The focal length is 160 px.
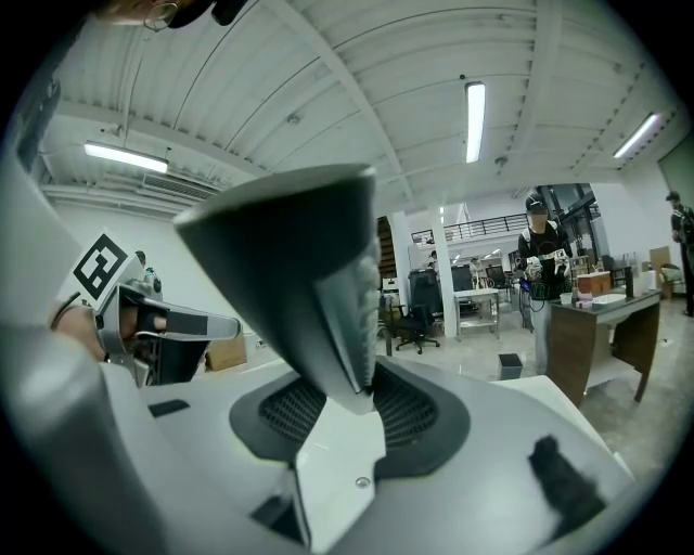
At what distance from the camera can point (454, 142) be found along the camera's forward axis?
5.637ft

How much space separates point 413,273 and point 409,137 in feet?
8.25

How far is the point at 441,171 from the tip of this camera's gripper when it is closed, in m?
3.42

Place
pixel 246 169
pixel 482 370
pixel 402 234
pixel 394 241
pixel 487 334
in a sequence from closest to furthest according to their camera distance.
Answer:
1. pixel 482 370
2. pixel 246 169
3. pixel 487 334
4. pixel 394 241
5. pixel 402 234

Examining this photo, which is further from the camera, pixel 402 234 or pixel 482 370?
pixel 402 234

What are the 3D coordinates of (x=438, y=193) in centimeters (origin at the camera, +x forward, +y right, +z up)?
(287.7, 178.5, 168.8)

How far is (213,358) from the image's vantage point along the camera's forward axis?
1.84 metres

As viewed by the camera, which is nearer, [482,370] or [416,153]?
[482,370]

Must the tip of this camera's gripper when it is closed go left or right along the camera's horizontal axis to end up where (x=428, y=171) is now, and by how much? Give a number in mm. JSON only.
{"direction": "right", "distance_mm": 1389}

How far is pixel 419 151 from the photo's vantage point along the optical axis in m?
1.99

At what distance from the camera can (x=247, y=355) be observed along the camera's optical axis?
252.7 centimetres

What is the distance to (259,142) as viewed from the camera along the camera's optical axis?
155.9cm

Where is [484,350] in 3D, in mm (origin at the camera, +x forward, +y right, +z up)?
(1826, 1898, -1052)

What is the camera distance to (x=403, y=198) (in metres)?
3.19

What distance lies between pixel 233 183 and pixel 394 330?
406.6 centimetres

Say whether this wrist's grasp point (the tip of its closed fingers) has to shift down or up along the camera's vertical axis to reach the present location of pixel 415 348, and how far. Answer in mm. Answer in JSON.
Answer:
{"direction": "down", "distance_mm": 1121}

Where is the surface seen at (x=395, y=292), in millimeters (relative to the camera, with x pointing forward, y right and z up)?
(4226, 1183, -408)

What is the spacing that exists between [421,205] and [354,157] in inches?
68.19

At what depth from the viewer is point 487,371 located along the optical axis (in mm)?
1344

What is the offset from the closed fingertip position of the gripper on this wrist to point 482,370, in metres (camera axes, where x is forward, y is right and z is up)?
(1.294, 1.489, -1.002)

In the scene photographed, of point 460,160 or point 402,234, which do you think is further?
point 402,234

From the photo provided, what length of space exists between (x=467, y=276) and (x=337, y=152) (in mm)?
3265

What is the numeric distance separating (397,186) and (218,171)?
10.241 ft

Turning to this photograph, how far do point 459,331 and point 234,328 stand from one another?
3.13m

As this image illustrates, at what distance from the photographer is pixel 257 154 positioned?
1743 mm

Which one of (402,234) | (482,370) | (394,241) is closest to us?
(482,370)

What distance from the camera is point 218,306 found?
2.75 metres
